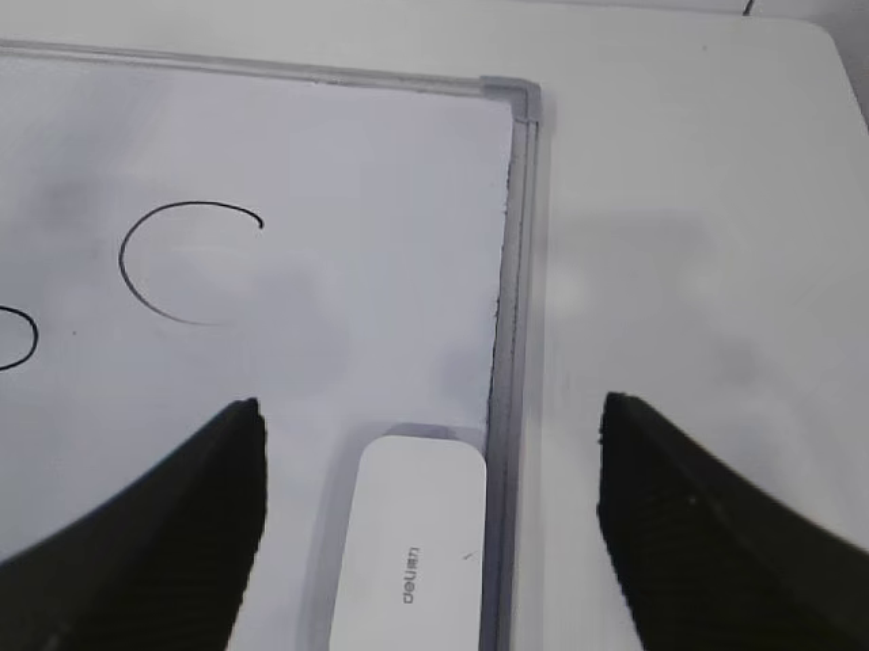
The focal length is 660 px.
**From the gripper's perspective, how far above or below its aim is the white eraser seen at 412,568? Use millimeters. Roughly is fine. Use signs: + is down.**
151

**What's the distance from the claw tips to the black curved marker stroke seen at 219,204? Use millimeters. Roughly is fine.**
366

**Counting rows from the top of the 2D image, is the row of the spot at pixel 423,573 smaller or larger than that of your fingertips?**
larger

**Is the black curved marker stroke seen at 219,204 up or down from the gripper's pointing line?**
down

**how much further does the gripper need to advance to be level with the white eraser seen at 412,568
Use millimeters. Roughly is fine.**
115

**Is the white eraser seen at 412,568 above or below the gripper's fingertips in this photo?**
below

